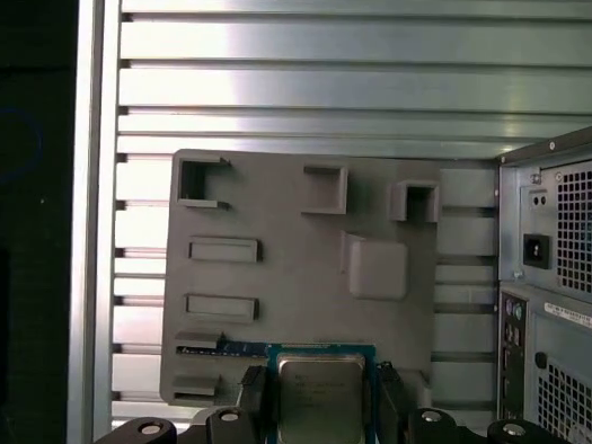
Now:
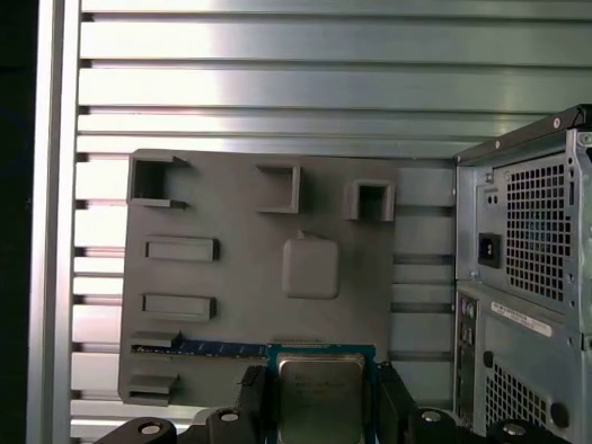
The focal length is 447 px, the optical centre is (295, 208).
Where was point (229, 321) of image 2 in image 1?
[273, 323]
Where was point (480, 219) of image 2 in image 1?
[525, 220]
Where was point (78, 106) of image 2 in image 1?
[118, 106]
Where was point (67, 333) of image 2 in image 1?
[107, 334]
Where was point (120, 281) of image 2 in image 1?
[160, 282]
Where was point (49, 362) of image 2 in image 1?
[89, 363]
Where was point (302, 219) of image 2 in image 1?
[346, 220]
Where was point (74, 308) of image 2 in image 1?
[115, 309]
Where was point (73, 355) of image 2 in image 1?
[114, 356]
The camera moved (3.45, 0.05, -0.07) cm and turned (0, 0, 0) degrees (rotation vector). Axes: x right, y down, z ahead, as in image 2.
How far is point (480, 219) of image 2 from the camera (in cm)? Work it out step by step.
Match in image 1: (525, 220)
Lens distortion: small
Corrected for the turn = (525, 220) rotated by (0, 0, 0) degrees = (525, 220)
Parallax in x = 525 - 480 = 45 px
Pixels from centre = 525 - 295 = 230 px
Depth = (focal length * move right - pixels from centre * move ahead) / parallax = (447 * 3.45 - 230 * (-0.07)) / 45 = (1542.15 - (-16.1)) / 45 = 1558.25 / 45 = 34.6 cm
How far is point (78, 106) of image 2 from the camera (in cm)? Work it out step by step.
Match in image 1: (118, 106)
Lens distortion: small
Corrected for the turn = (118, 106) rotated by (0, 0, 0) degrees = (118, 106)
Parallax in x = 118 - 78 = 40 px
Pixels from centre = 118 - 295 = -177 px
Depth = (focal length * move right - pixels from centre * move ahead) / parallax = (447 * 3.45 - (-177) * (-0.07)) / 40 = (1542.15 - 12.39) / 40 = 1529.76 / 40 = 38.2 cm
